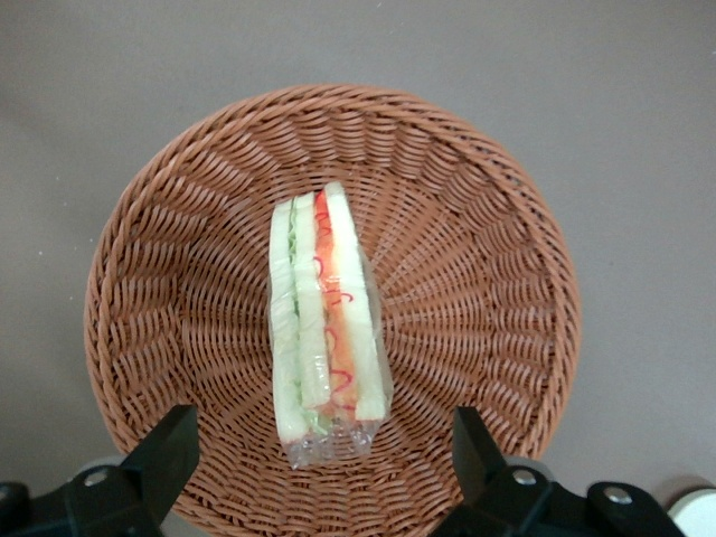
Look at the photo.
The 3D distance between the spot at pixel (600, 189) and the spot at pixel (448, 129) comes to 14 cm.
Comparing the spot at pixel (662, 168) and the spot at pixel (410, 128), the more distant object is the spot at pixel (662, 168).
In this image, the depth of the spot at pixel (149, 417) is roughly 27 cm.
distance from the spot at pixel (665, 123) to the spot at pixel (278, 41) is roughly 27 cm
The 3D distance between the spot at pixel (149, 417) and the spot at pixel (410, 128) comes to 24 cm.
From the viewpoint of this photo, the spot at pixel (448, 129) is 24 cm away.
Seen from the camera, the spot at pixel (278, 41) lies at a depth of 29 cm.
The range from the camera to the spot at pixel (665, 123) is 30 cm.
